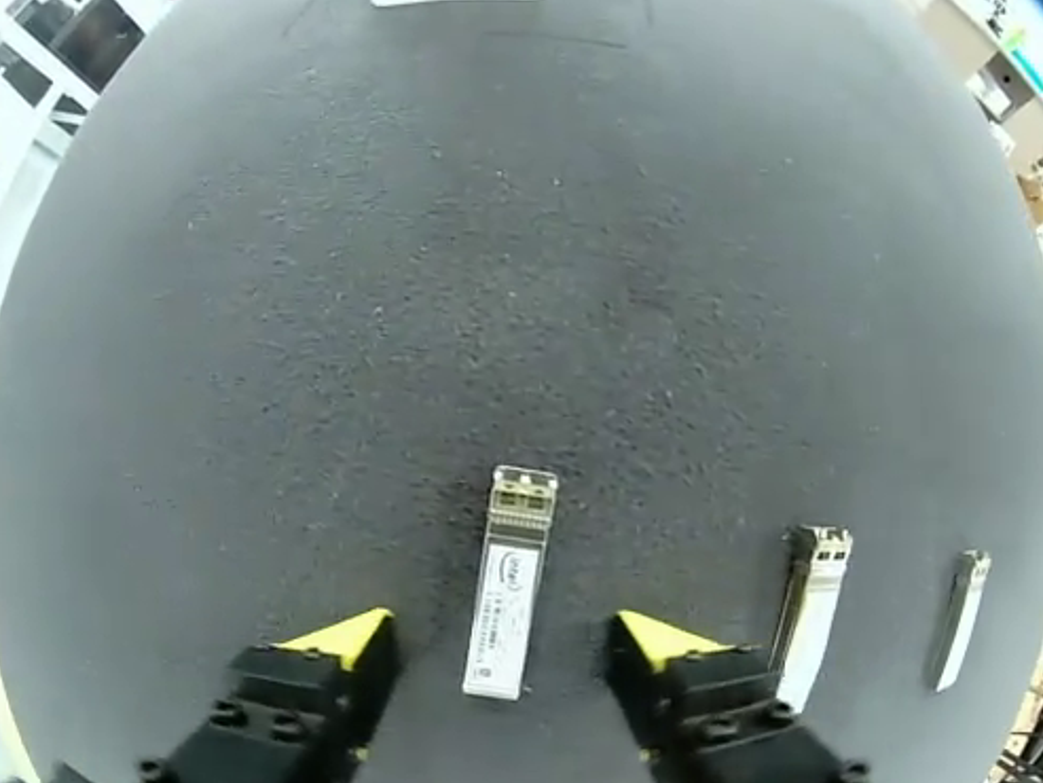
To grasp the optical module at pixel x=506, y=610, the gripper must open about 0.5 in.
The range from the camera to the optical module at pixel x=506, y=610 is 3.8 in.
